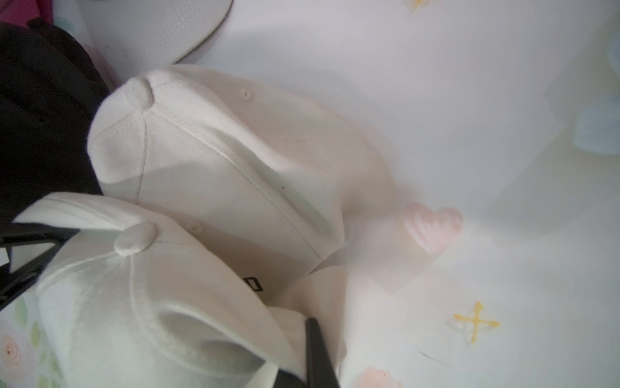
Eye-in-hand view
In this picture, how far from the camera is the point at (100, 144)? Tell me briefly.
About 122 mm.
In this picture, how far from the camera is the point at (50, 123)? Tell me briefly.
About 157 mm.
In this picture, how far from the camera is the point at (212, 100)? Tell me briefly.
About 118 mm.
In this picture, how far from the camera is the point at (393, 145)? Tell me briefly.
About 162 mm.
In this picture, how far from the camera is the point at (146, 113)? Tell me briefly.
About 120 mm.
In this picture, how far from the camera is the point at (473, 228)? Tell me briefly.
About 149 mm.
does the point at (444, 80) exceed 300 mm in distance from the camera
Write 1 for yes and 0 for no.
0
